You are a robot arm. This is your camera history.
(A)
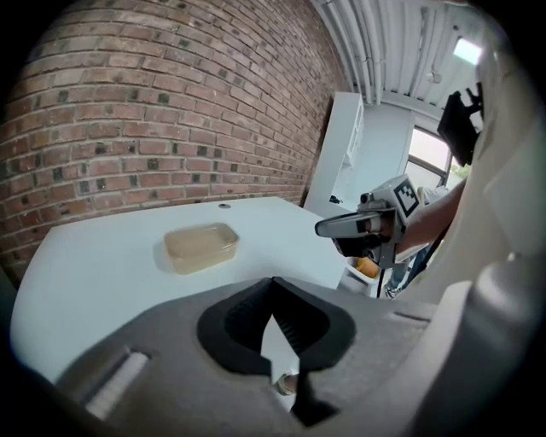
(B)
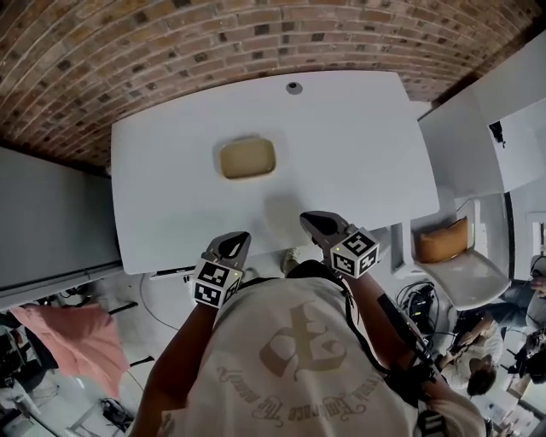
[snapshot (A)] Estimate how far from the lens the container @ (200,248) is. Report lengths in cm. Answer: 26.2 cm.
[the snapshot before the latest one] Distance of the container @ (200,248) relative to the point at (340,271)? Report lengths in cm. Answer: 38.2 cm.
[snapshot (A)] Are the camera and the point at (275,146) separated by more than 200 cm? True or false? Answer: False.
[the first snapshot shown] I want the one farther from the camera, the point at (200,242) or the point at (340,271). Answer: The point at (340,271).
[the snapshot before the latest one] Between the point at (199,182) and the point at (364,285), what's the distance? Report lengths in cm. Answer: 108.5 cm.
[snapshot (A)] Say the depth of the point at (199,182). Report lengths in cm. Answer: 52.0 cm.
